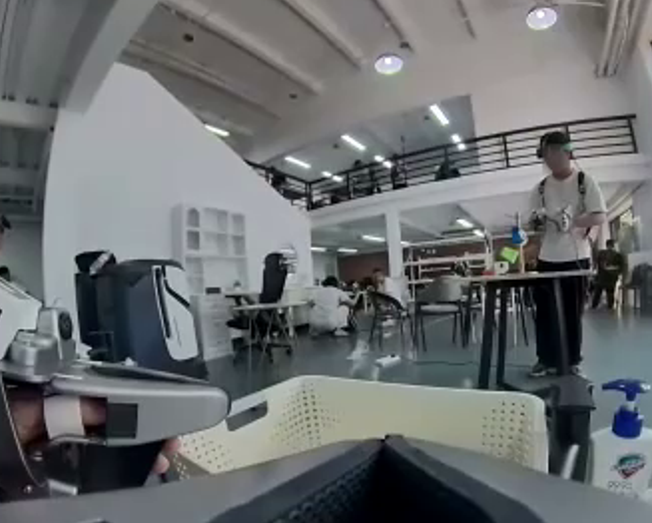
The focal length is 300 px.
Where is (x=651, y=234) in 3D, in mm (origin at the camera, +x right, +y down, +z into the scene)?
(5495, -638, 3389)

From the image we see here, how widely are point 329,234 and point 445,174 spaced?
318.9cm

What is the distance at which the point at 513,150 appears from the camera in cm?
494.7

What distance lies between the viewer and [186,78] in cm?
638.1

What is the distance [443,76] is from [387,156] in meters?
2.357

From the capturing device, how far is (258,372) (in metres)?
2.812

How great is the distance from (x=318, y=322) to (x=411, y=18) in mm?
6072

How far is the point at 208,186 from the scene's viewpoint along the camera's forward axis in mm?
4111

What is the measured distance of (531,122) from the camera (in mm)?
4775

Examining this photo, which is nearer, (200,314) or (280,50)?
(200,314)

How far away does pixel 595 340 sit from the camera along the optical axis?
7.527 feet

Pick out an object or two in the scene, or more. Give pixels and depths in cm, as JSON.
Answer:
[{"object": "basket", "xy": [403, 412], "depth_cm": 36.1}]

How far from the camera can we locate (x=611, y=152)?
387.5 centimetres

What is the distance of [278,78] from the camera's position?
7.019m

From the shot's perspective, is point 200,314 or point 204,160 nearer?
point 200,314

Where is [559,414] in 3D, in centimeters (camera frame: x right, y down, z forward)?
(21.4, 14.2, 20.7)

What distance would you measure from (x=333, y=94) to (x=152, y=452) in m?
8.301

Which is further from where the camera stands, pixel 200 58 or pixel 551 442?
pixel 200 58
